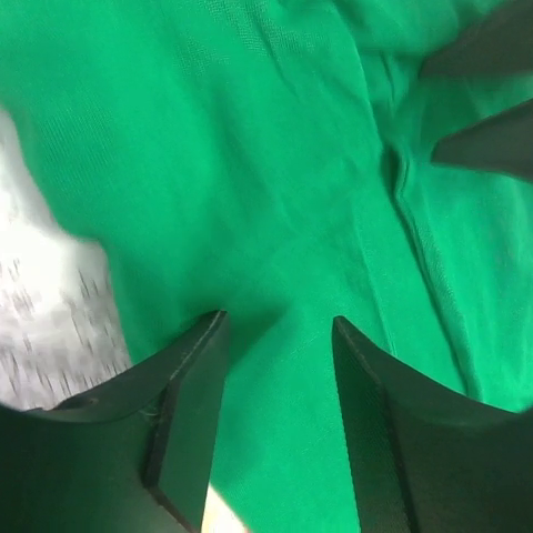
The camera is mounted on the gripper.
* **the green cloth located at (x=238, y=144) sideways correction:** Left by 13 millimeters
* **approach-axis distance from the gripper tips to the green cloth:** 42 millimeters
